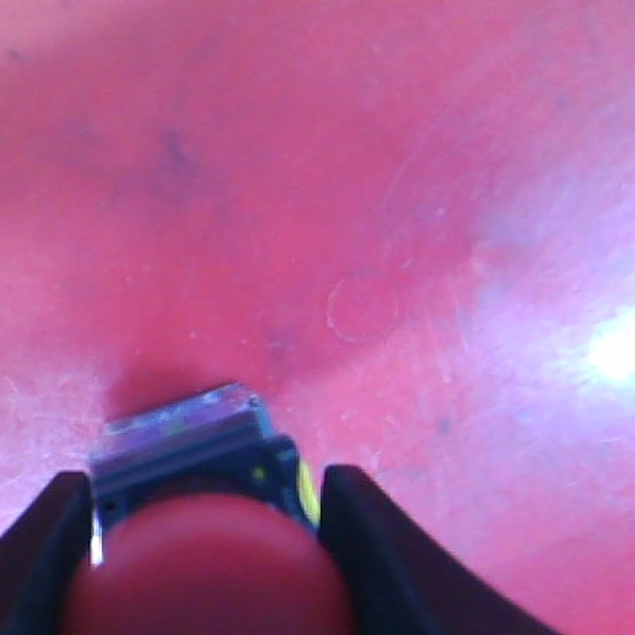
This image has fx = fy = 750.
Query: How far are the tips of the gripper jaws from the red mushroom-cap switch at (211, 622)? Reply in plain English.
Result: The red mushroom-cap switch at (211, 622) is 2.9 cm away.
